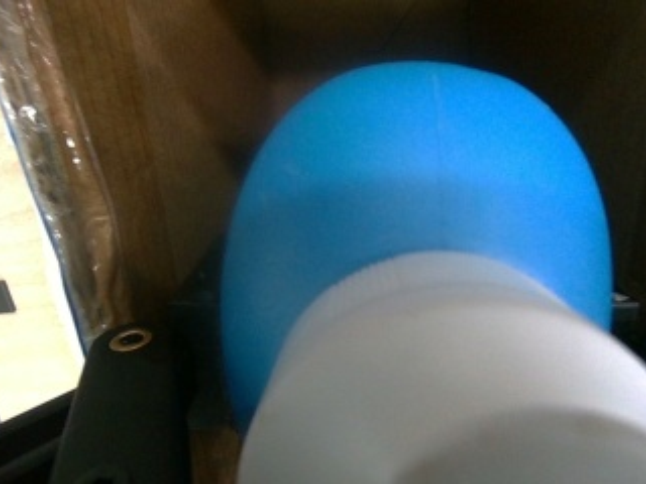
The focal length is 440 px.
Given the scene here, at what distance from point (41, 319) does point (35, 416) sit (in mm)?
233

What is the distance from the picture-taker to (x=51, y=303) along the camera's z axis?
10.75 inches

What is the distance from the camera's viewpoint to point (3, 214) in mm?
254

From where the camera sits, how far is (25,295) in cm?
27.2

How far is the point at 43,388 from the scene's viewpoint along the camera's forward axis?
29.3 cm

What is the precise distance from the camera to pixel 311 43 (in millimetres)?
205

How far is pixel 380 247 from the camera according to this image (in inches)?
2.99

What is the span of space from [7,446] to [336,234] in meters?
0.067

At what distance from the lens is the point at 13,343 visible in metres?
0.285

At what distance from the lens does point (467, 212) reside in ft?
0.249

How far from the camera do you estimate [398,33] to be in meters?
0.201

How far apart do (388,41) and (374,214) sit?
0.156m

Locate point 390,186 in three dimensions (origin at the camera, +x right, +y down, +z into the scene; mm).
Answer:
(12, -10, 76)

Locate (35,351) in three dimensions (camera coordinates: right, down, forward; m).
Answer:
(-0.185, 0.071, 0.286)

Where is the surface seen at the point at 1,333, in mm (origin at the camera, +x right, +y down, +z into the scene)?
(-205, 59, 284)
